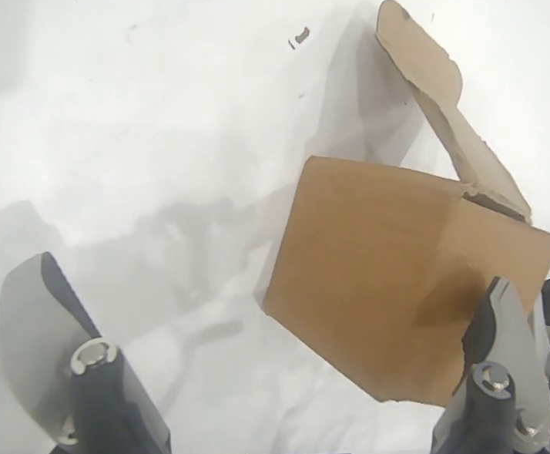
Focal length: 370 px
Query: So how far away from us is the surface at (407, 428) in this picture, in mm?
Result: Close to 336 millimeters.
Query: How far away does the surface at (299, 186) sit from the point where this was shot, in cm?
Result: Close to 18.2 centimeters.
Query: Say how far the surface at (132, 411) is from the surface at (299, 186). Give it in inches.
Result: It comes to 5.0 inches.
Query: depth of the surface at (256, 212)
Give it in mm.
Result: Around 174 millimeters.
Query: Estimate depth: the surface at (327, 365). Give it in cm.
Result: The depth is 23.7 centimeters.
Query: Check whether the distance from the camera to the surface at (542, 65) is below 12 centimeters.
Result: no
